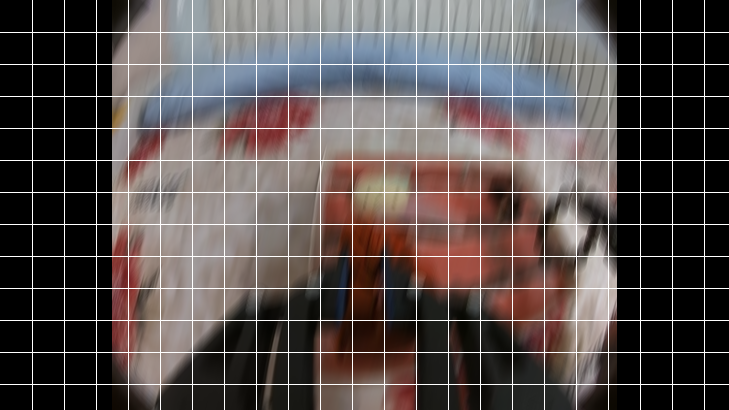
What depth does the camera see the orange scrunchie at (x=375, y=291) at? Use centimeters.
Approximately 9 cm.
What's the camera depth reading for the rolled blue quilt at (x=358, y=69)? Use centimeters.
Depth: 44 cm.
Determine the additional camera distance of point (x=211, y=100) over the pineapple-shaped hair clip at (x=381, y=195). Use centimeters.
by 20 cm
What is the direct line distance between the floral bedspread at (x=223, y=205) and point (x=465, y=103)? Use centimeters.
About 68 cm apart.
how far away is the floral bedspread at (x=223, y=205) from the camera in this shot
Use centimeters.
I'd estimate 21 cm.
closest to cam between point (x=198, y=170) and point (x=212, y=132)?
Point (x=198, y=170) is the nearer one.
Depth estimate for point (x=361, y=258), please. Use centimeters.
10 cm or so.
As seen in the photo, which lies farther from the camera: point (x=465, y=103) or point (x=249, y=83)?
Point (x=465, y=103) sits farther back.
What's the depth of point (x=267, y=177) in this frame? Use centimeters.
I'd say 25 cm.
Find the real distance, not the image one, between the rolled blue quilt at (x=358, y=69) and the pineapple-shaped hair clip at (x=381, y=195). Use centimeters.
Approximately 44 cm.
